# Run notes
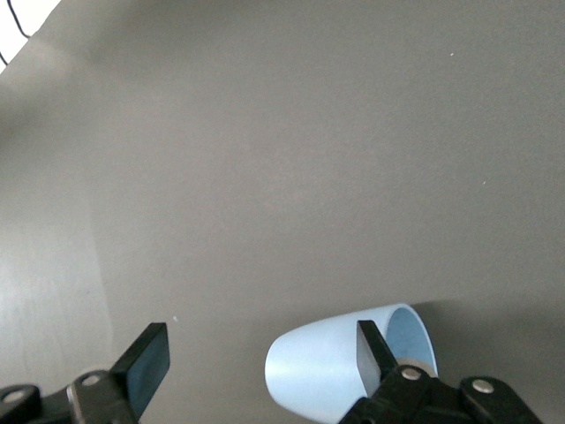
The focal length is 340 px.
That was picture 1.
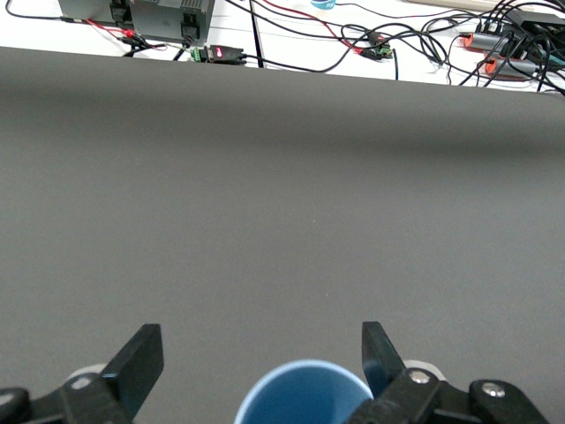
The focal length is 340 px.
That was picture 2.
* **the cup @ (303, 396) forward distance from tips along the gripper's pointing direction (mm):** 15
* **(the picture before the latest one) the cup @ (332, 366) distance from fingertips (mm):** 42
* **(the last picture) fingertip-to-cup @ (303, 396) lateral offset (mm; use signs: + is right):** 20
